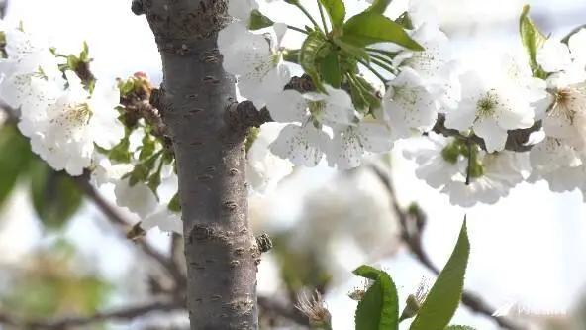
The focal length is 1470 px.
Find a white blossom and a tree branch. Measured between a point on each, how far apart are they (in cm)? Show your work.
White blossom: at (457, 169), depth ~ 62.4 cm
Tree branch: at (303, 84), depth ~ 50.9 cm
Gap in the image plane ~ 7.3 cm
Depth gap = 62.4 - 50.9 = 11.5 cm
Total distance = sqrt(gap in the image plane**2 + depth gap**2) = sqrt(7.3**2 + 11.5**2) = 13.6 cm
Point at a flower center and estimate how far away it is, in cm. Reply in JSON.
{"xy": [74, 116], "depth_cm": 59.0}
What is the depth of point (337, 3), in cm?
49.9
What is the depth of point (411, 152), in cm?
65.5
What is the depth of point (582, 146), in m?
0.566
